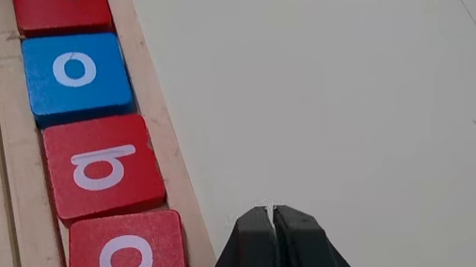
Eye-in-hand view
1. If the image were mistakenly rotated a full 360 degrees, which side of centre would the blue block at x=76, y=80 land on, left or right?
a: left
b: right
a
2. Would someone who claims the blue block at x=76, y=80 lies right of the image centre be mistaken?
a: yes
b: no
a
